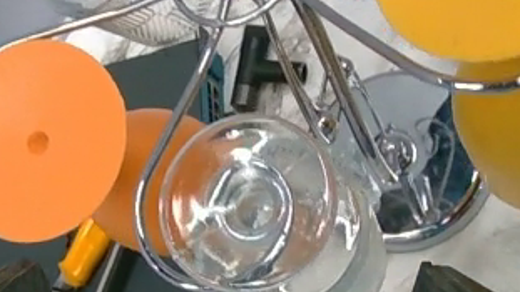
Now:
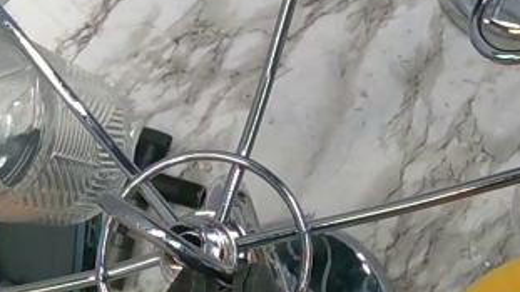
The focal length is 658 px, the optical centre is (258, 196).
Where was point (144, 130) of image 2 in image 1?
[247, 27]
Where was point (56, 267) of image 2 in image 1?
hidden
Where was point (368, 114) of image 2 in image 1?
out of view
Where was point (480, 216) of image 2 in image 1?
out of view
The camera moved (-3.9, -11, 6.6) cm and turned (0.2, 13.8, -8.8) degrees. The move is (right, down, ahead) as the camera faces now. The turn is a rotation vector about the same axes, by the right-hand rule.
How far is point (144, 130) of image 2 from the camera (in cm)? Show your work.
In image 1: (247, 27)
Lens distortion: small
Without the rotation = (247, 27) rotated by (-0.2, -13.8, 8.8) degrees = (113, 12)
Parallax in y = 12 − 130 = -118 px
Pixels from centre = 12 − 196 = -184 px
Depth = (focal length × move down − pixels from centre × move ahead) / parallax = (658 × (-11) − (-184) × 6.6) / (-118) = (-7238 − (-1214.4)) / (-118) = -6023.6 / (-118) = 51.0 cm
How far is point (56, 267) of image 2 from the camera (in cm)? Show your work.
In image 1: hidden, so can't triangulate
Depth ≈ 46.4 cm
